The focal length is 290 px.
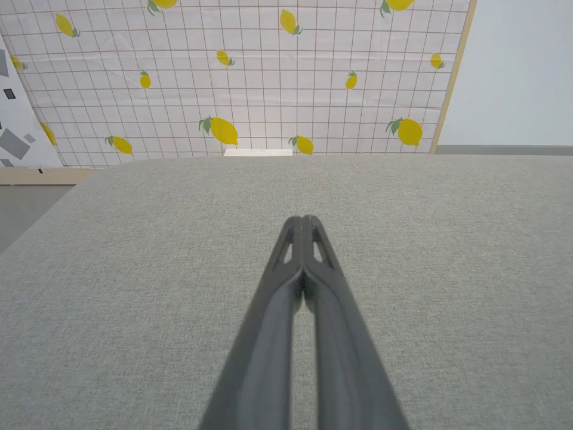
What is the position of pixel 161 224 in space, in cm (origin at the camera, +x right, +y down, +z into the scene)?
(-12.9, 1.0, 30.2)

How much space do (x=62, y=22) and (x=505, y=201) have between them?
1.052m

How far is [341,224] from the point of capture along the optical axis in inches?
11.31

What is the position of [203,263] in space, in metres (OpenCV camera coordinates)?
(-0.073, 0.042, 0.256)

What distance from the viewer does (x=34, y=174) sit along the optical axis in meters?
1.022

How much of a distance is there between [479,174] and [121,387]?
1.435 ft

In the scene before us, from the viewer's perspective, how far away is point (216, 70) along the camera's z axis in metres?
0.804

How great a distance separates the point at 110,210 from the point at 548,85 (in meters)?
1.385

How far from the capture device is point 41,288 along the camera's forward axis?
0.248 meters

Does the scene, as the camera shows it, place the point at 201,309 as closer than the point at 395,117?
Yes

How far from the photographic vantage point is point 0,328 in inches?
8.63

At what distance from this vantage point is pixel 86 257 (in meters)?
0.273

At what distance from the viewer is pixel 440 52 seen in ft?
2.542

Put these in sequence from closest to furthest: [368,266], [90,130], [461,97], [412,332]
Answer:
[412,332], [368,266], [90,130], [461,97]

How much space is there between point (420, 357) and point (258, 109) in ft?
2.697

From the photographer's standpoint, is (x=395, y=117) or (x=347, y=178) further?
(x=395, y=117)

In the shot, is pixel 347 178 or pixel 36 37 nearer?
pixel 347 178

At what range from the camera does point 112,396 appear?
0.585 feet

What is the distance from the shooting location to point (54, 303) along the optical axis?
0.768ft

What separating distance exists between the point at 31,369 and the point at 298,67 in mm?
827

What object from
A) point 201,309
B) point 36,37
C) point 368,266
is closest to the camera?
point 201,309

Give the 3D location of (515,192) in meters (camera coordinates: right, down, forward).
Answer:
(0.272, -0.026, 0.333)

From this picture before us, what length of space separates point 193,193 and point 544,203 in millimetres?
402
